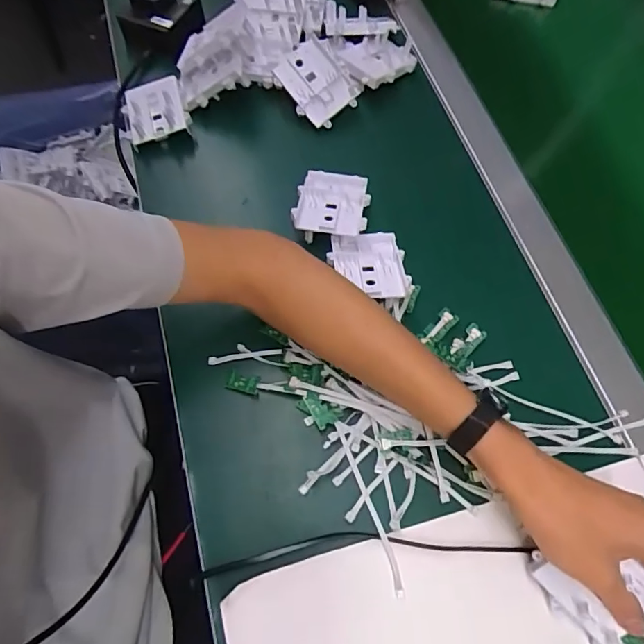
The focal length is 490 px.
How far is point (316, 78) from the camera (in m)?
0.51
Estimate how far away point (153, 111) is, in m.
0.51
